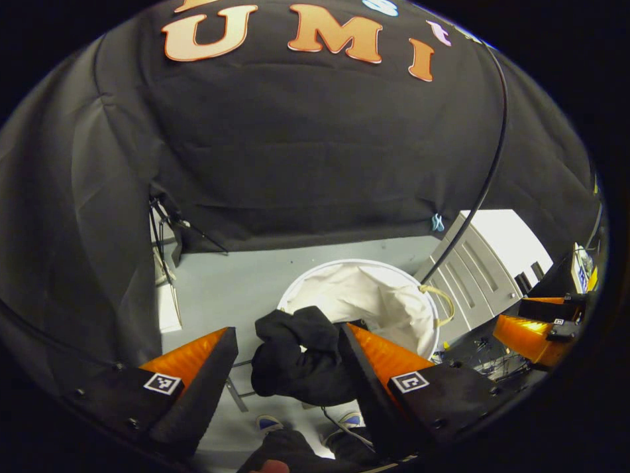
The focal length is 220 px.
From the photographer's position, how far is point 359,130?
0.723 m

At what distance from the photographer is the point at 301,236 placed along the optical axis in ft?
3.777

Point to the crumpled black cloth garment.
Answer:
(296,358)

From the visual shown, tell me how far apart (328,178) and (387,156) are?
29.0cm

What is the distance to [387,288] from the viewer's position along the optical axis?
1.958 ft

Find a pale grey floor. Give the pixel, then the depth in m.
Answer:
[221, 288], 0.930 m

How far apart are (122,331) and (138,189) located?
61.2 cm

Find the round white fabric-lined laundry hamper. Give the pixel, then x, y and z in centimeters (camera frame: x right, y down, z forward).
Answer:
(386, 294), at (22.4, 20.0, 60.5)

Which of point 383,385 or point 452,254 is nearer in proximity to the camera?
point 383,385

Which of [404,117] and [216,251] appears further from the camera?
[216,251]

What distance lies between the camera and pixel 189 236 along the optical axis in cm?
94.9

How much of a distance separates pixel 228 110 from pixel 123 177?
0.474 m

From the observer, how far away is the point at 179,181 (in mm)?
732

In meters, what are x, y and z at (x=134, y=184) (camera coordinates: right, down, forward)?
(-0.668, -0.231, 0.557)

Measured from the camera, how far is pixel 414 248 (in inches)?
49.74

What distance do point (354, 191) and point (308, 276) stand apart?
55.5 centimetres

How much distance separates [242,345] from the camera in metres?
0.730

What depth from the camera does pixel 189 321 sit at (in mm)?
764

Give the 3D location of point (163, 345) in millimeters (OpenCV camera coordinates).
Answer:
(-646, 560, 640)

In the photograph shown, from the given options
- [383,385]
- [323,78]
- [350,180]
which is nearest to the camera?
[383,385]
